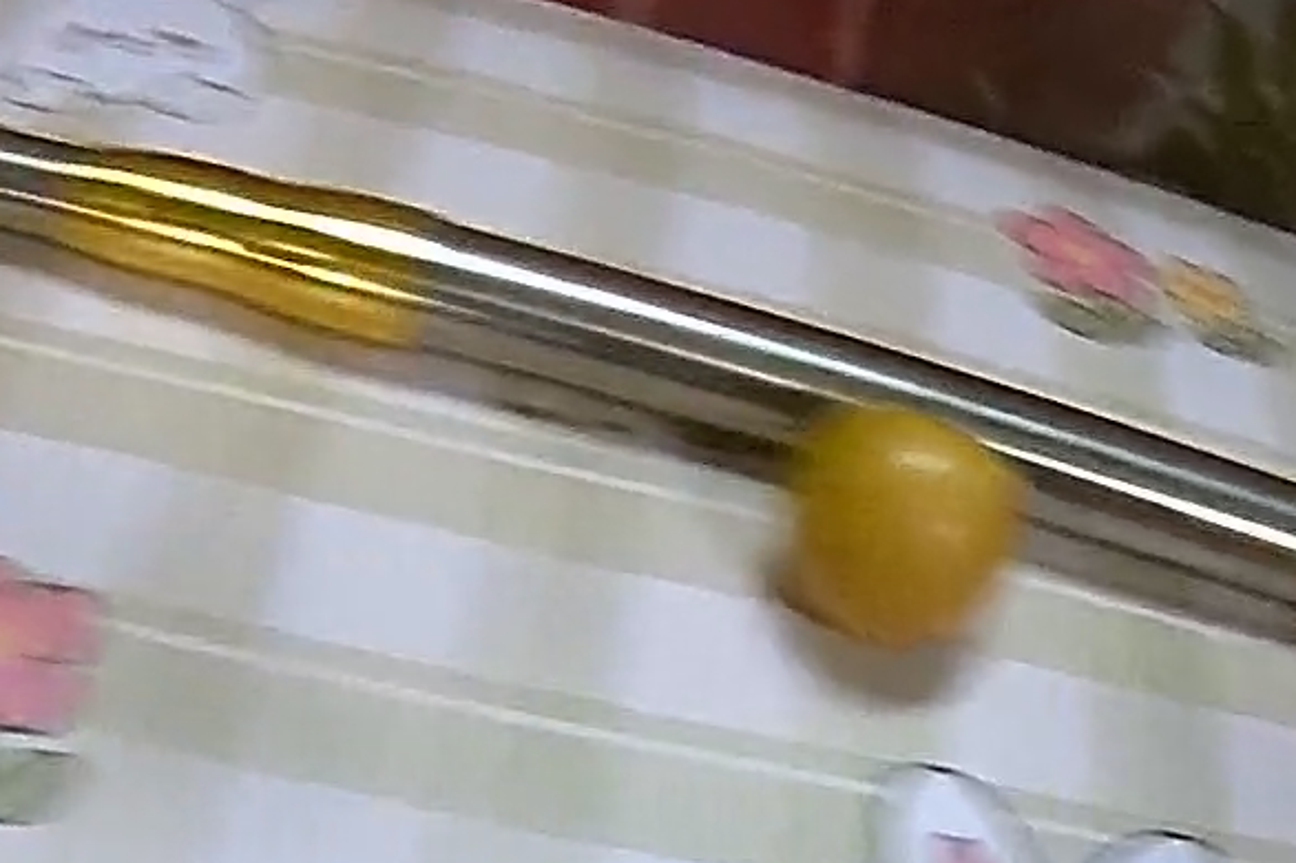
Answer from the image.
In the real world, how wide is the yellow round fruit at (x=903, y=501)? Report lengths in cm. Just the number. 4.2
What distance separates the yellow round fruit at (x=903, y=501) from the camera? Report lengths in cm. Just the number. 30.1
